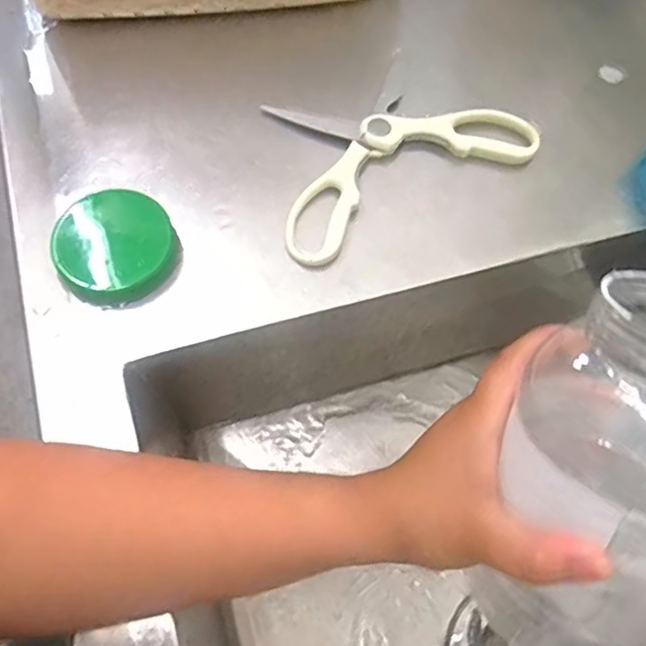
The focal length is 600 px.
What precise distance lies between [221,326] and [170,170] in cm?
11.7

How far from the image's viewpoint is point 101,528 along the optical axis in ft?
0.814

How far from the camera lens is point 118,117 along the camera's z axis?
1.358 ft

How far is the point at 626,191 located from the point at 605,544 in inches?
11.23

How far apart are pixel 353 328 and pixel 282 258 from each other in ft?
0.255

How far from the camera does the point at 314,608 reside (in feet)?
1.609

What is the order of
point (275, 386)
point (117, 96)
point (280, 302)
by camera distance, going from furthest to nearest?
point (275, 386) → point (117, 96) → point (280, 302)

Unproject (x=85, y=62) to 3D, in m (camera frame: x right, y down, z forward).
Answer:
(-0.172, -0.189, 0.437)

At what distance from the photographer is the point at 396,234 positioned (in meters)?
0.394

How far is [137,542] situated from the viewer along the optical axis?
252 millimetres

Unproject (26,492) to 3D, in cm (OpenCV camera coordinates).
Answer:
(-12.3, 7.0, 25.0)

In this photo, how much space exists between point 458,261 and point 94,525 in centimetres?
25.8

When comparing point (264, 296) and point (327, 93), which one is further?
point (327, 93)

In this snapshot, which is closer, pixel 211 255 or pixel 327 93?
pixel 211 255

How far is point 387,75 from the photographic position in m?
0.435

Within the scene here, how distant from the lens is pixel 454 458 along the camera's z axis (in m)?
0.275

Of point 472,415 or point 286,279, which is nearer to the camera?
point 472,415

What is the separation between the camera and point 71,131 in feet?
1.356

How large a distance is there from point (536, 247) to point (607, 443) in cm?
13.8

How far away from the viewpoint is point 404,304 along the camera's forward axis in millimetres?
412

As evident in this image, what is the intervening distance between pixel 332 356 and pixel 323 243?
12.5cm

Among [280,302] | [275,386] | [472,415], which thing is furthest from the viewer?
[275,386]

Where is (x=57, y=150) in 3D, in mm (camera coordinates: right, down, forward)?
(-178, -116, 406)
